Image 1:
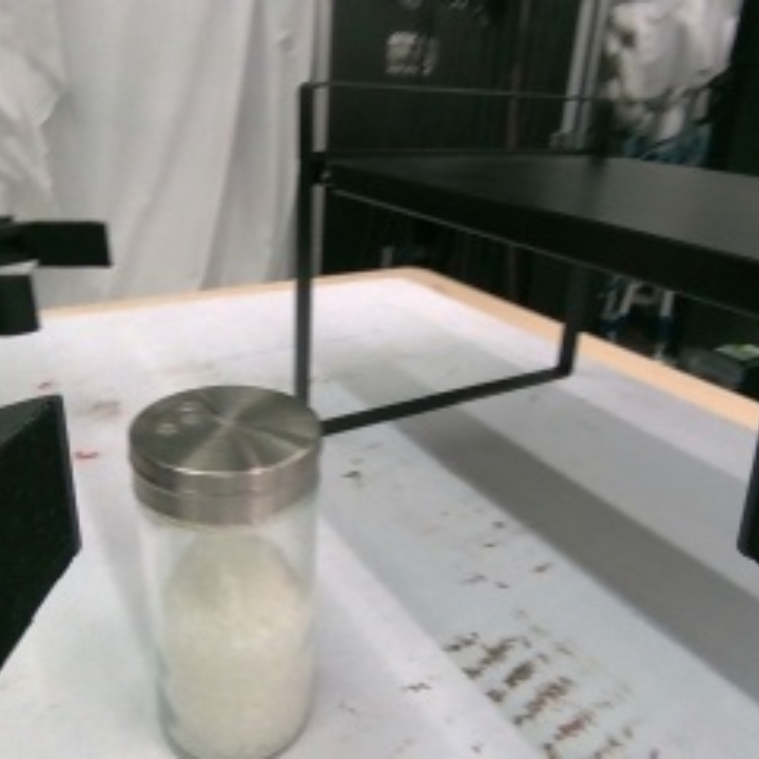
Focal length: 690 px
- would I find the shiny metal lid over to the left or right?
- left
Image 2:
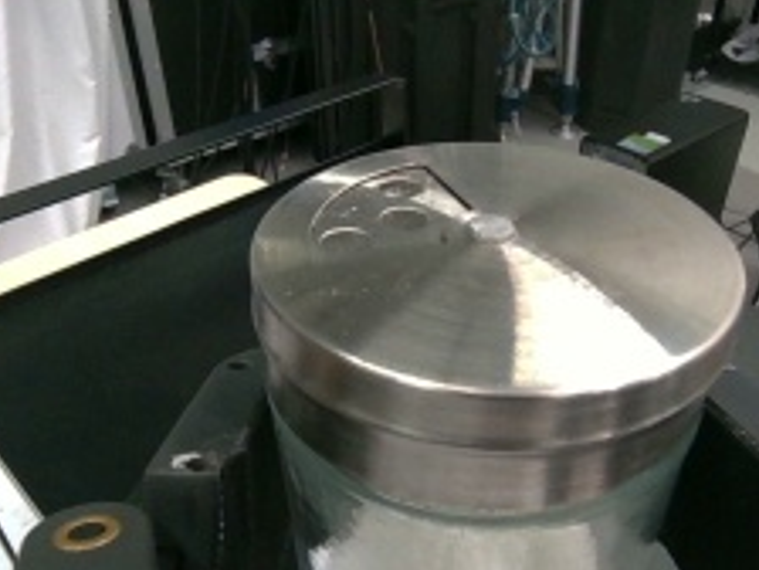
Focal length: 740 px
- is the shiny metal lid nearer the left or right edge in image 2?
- right
